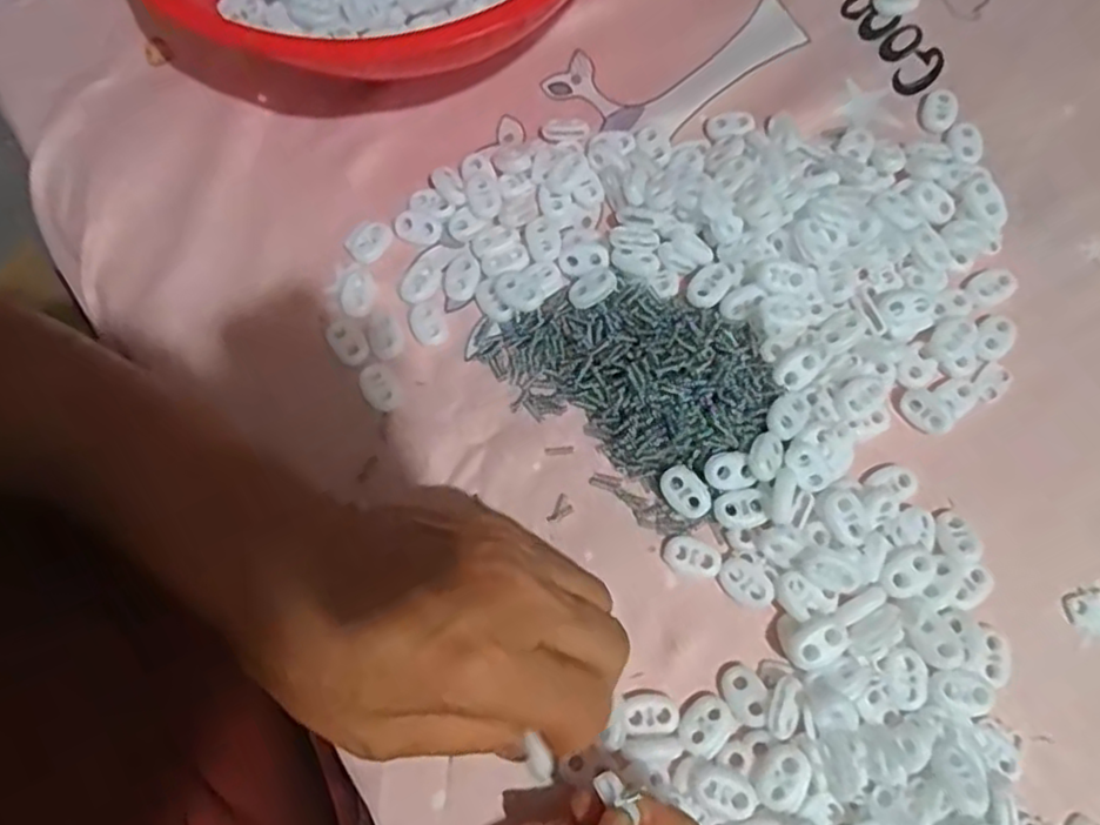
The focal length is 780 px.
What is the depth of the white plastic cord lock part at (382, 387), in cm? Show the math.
Endpoints: (380, 363), (380, 411)
Actual size ≈ 2.1 cm
Size in pixels = 411 - 363 = 48 px
Distance = focal length · actual size / size in pixels = 780 · 2.1 / 48 = 34.1 cm
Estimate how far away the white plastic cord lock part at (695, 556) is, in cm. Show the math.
Endpoints: (663, 545), (719, 570)
Actual size ≈ 2.5 cm
Size in pixels = √((719 - 663)² + (570 - 545)²) = 61 px
Distance = focal length · actual size / size in pixels = 780 · 2.5 / 61 = 32.0 cm
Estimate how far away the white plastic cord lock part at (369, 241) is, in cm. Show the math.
Endpoints: (386, 224), (353, 258)
Actual size ≈ 2.2 cm
Size in pixels = √((386 - 353)² + (258 - 224)²) = 47 px
Distance = focal length · actual size / size in pixels = 780 · 2.2 / 47 = 36.5 cm
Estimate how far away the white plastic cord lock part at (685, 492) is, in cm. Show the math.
Endpoints: (664, 471), (706, 514)
Actual size ≈ 2.4 cm
Size in pixels = √((706 - 664)² + (514 - 471)²) = 60 px
Distance = focal length · actual size / size in pixels = 780 · 2.4 / 60 = 31.2 cm
